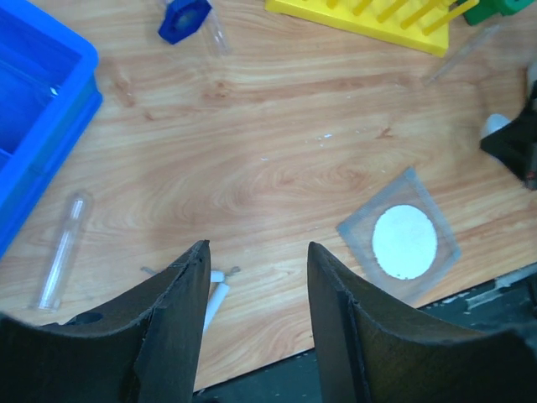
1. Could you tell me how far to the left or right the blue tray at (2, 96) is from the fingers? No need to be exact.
22 centimetres left
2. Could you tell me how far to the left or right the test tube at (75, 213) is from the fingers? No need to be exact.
16 centimetres left
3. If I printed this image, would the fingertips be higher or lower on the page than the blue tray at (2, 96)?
lower
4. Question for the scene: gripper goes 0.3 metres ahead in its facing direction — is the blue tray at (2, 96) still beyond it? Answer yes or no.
no
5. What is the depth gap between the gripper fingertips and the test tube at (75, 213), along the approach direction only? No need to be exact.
11 centimetres
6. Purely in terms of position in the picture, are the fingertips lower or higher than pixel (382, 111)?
lower
